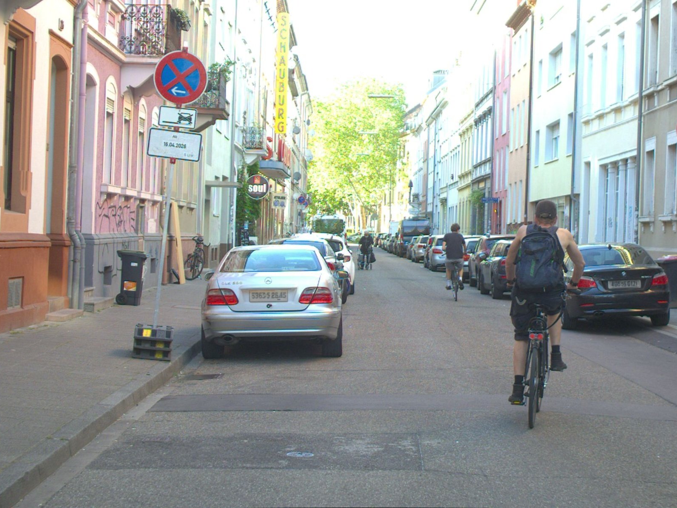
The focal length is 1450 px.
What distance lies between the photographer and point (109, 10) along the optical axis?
23.7m

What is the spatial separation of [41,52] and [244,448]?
10.2 metres

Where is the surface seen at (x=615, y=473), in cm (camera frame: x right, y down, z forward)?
(178, 140, 930)

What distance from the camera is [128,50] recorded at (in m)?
25.0

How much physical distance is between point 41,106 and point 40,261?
2.02 m

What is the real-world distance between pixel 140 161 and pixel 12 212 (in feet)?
34.7

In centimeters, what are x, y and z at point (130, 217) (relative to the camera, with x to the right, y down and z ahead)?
(-382, -67, 2672)

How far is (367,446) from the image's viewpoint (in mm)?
10347

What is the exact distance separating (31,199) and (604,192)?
95.6 feet

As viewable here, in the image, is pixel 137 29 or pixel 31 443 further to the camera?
pixel 137 29

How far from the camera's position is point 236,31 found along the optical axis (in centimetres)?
4873

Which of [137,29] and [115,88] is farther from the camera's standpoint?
[137,29]

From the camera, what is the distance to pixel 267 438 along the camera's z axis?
1075 centimetres

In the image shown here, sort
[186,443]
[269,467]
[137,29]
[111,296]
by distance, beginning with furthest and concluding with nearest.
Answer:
[137,29] > [111,296] > [186,443] > [269,467]

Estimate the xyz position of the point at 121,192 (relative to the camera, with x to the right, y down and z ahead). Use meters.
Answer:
(-3.75, -1.05, 25.06)

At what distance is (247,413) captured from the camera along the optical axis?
1234 centimetres

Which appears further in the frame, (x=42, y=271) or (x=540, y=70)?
(x=540, y=70)

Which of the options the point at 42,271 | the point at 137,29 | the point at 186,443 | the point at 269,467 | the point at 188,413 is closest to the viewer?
the point at 269,467

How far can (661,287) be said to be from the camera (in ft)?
79.0

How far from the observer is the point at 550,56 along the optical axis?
190 ft

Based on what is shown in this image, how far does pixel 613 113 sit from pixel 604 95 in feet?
9.38

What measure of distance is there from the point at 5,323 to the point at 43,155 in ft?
9.65

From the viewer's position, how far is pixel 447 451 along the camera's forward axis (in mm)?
10246
